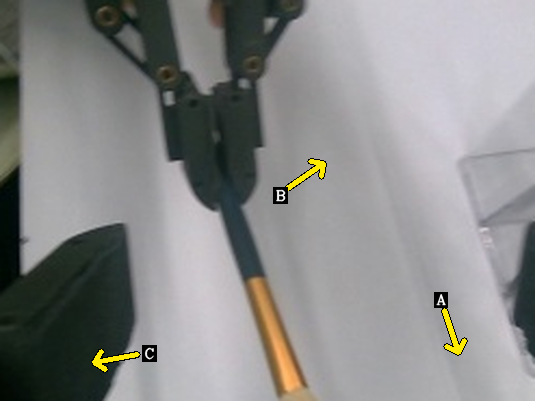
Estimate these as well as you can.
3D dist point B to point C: 20.4 cm
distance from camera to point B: 26.7 cm
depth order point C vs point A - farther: point A
